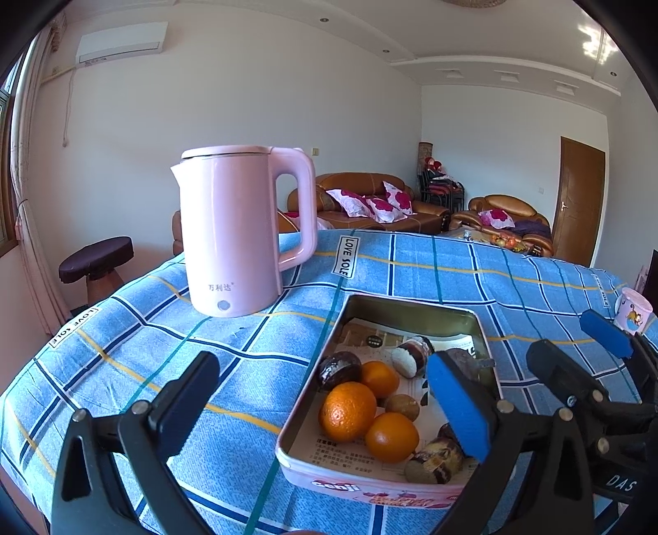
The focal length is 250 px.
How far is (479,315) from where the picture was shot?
12.16 inches

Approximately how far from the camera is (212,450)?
0.144 metres

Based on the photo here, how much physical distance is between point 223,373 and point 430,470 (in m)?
0.198

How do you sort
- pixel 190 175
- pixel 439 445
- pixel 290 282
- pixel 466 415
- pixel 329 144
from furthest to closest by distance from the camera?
pixel 329 144
pixel 290 282
pixel 190 175
pixel 439 445
pixel 466 415

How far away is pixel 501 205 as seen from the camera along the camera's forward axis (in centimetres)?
290.3

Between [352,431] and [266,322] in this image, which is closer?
[352,431]

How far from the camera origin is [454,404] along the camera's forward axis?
0.080 m

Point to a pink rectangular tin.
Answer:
(313, 416)

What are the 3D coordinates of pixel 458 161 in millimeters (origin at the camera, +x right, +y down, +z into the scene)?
(2351, -2073, 3510)

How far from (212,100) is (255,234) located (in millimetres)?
2213

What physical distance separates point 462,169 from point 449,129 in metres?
0.796

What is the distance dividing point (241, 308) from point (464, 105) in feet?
15.894

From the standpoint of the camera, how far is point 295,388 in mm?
210

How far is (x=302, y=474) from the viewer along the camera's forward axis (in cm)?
11.5

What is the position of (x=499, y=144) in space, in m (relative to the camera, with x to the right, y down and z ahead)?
(2.901, -2.236, 2.872)

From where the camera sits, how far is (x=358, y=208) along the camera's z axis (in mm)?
2259

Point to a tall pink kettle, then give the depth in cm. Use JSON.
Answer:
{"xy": [239, 231], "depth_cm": 28.8}

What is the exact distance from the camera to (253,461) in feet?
0.467

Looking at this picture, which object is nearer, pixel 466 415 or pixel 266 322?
pixel 466 415

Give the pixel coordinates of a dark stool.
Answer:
(97,259)

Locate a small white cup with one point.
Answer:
(635, 307)
